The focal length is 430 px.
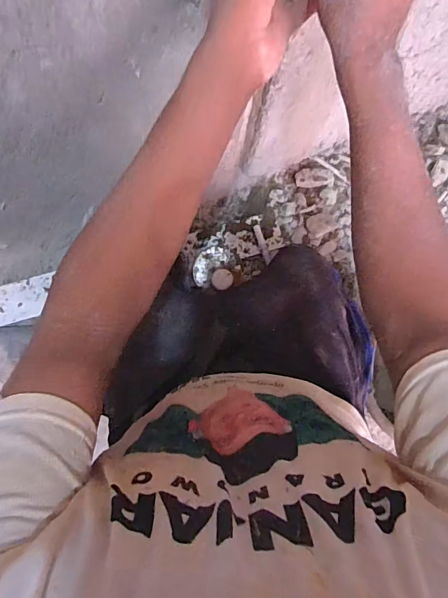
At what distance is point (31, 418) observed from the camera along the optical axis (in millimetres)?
270

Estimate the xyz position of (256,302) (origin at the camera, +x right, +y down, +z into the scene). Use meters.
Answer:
(0.056, 0.006, 0.733)

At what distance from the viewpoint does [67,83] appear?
1.510ft

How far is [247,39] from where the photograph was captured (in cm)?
32.1

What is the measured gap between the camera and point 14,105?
46.2 cm

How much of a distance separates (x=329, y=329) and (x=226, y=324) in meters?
0.169

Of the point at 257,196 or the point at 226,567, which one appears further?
the point at 257,196

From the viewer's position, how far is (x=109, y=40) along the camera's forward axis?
426 mm

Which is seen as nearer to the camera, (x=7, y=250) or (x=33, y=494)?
(x=33, y=494)

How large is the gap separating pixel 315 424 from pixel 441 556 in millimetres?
166

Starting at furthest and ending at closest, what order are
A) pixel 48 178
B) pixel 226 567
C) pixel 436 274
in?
pixel 48 178
pixel 436 274
pixel 226 567

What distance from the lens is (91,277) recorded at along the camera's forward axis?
34.6 cm

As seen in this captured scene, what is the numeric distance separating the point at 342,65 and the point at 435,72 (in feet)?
2.061

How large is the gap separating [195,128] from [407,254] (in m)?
0.201

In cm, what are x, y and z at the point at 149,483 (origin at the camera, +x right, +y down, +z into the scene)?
(-4.8, 12.1, 28.0)

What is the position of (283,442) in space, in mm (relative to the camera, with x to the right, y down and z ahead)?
(48, 116, 346)

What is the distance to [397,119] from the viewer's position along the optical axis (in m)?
0.330

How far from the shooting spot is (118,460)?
0.314 meters

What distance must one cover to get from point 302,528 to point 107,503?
4.60 inches

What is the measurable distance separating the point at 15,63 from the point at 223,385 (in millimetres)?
389

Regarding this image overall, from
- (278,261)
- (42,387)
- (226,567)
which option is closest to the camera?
(226,567)

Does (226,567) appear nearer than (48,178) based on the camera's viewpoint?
Yes

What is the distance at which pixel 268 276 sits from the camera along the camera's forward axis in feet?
2.503
